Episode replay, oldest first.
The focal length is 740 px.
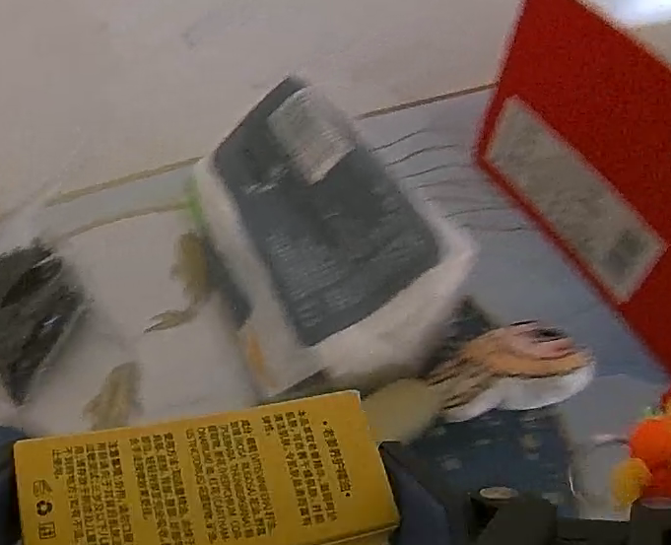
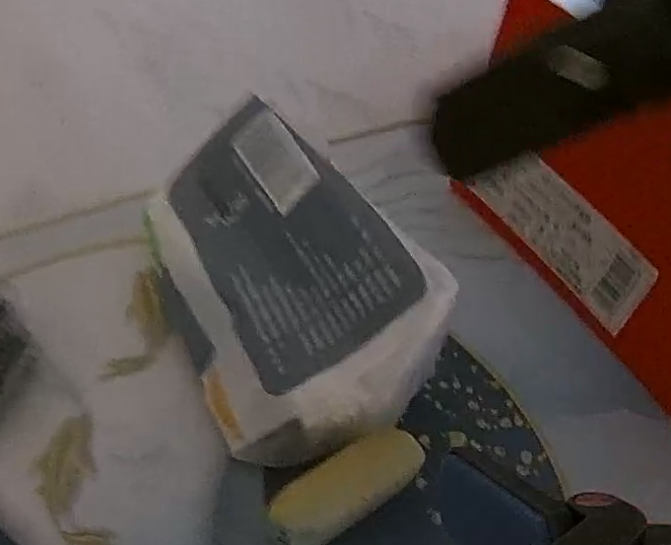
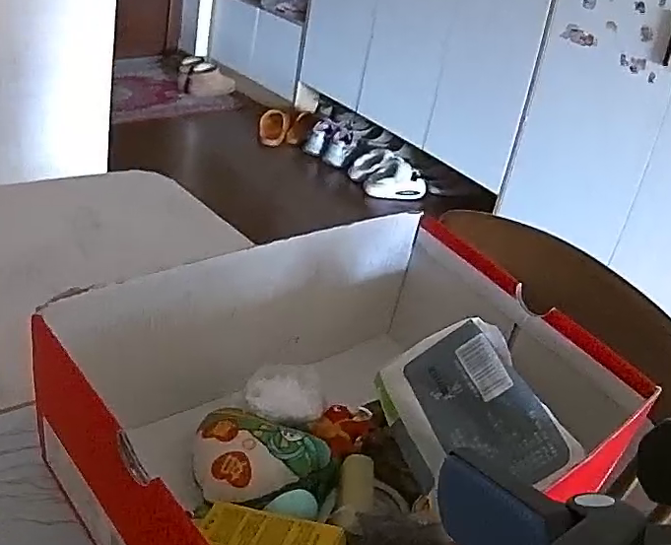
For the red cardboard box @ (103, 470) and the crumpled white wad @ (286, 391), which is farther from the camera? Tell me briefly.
The crumpled white wad is deeper.
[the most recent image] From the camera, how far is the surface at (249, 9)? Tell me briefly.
Roughly 288.6 centimetres from the viewpoint.
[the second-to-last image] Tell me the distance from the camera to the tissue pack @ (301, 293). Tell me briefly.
Estimated at 22.7 centimetres.
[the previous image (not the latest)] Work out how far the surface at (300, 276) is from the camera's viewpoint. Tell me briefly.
Roughly 22.9 centimetres.
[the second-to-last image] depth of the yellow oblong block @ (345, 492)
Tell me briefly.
Its depth is about 20.5 centimetres.
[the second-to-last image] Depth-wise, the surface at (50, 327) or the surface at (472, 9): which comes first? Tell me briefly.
Should be the surface at (50, 327).
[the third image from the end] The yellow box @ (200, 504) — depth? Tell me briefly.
12.7 centimetres from the camera.
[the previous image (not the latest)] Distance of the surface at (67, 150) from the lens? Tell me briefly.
Roughly 31.2 centimetres from the viewpoint.
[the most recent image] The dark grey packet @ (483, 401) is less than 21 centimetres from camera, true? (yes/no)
No.
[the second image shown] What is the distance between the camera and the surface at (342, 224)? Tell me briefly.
About 22.5 centimetres from the camera.
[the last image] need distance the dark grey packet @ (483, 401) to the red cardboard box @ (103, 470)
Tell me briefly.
It's about 19.4 centimetres.
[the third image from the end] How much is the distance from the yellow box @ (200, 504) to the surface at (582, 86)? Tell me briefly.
Roughly 23.9 centimetres.
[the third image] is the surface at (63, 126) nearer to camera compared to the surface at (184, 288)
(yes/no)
No.
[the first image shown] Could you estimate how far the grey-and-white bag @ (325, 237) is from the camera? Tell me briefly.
25.4 centimetres, roughly.
